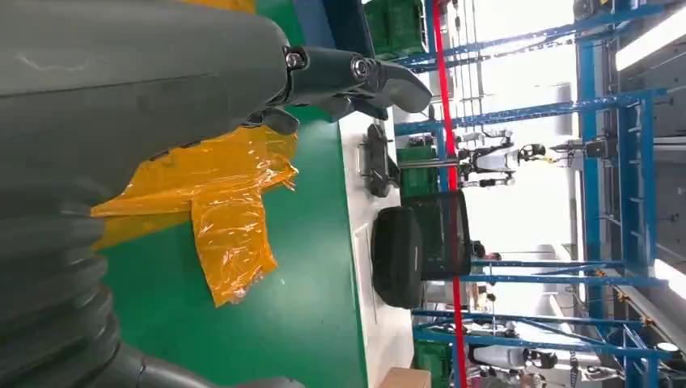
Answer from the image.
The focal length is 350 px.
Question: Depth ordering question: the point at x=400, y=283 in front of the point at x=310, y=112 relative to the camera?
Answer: No

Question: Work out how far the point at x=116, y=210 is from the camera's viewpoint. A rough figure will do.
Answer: The point at x=116, y=210 sits about 28 cm away.

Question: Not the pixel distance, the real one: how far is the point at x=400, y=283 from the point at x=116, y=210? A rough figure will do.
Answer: Somewhere around 71 cm.

